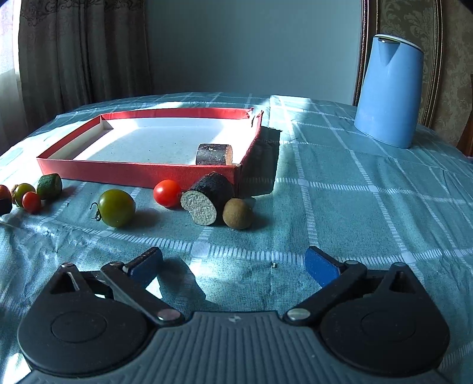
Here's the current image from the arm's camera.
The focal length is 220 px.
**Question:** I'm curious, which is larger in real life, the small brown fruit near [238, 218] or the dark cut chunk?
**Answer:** The dark cut chunk

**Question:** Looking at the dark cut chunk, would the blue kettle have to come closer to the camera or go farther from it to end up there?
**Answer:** Closer

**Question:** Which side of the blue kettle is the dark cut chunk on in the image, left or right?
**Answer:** Left

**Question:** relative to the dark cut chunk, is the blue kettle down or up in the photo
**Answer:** Up

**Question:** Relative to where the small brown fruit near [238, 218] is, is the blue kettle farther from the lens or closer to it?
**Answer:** Farther

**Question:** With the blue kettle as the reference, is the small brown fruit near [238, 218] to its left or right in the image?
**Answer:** Left

